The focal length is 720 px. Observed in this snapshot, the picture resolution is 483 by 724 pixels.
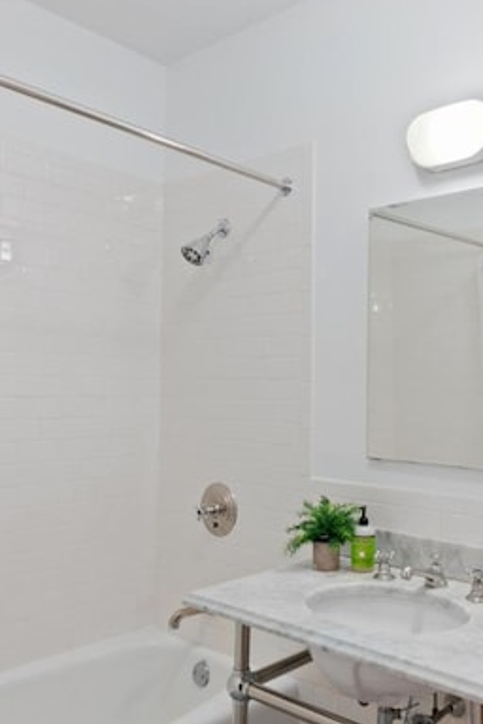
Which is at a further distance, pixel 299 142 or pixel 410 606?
pixel 299 142

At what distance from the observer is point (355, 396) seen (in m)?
2.03

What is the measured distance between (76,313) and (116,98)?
0.77 meters

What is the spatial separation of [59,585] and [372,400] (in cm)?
123

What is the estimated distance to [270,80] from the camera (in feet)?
7.82

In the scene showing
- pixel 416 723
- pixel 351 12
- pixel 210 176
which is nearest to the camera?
pixel 416 723

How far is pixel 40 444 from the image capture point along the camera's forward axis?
7.80 feet

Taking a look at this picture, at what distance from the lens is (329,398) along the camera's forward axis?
6.87ft

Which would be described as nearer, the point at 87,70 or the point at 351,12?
the point at 351,12

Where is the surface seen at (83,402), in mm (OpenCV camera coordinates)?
(-519, 157, 2503)

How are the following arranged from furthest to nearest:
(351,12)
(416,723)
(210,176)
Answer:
(210,176)
(351,12)
(416,723)

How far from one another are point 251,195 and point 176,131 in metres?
0.53

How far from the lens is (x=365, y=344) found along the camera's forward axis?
6.65 ft

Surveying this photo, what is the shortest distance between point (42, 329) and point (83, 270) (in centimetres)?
26

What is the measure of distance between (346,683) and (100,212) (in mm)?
1793

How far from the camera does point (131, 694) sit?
2388 mm

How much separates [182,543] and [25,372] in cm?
79

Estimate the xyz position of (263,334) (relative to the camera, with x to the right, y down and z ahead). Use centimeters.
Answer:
(8, -7, 231)

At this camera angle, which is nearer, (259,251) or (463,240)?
(463,240)

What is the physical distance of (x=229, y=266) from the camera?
2.45 metres

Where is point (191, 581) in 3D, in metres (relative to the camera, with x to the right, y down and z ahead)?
(-0.17, 0.79, 2.48)

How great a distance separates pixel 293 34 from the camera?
2322mm

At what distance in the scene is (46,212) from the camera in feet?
8.04
